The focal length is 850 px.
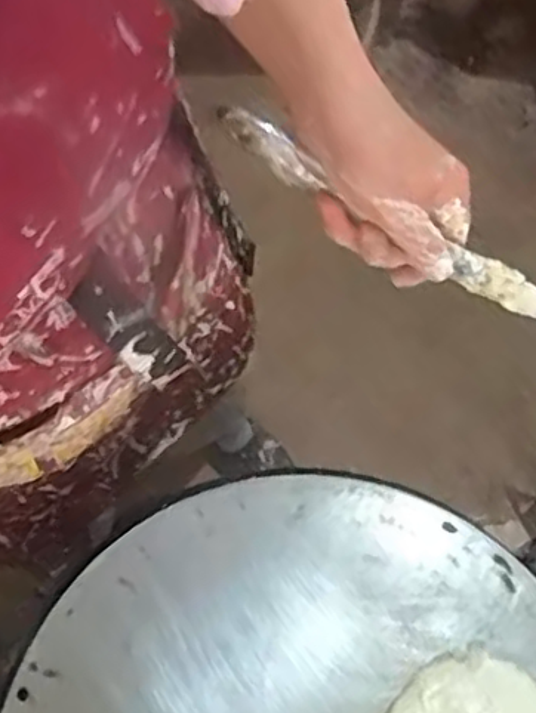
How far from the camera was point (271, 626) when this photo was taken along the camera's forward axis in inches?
20.95

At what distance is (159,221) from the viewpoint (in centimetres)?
51.9

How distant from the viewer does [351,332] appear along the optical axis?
141.3 centimetres

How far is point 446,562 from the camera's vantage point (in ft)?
1.85

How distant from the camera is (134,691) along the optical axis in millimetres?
525

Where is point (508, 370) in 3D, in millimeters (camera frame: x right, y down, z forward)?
(398, 28, 1439)

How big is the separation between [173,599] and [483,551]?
20.8 centimetres

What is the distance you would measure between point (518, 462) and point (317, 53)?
1.13m

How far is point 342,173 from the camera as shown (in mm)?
450

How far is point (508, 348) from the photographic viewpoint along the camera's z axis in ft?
4.68

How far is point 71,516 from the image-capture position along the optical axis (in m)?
0.77

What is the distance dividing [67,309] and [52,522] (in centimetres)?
34.1

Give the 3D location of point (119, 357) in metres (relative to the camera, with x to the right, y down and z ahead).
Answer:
(-0.090, 0.002, 0.509)

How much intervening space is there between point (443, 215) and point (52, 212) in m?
0.24

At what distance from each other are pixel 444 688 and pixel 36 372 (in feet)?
1.04

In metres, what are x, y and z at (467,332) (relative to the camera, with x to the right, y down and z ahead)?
(0.338, -0.037, 1.480)

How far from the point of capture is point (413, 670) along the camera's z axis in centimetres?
53.4
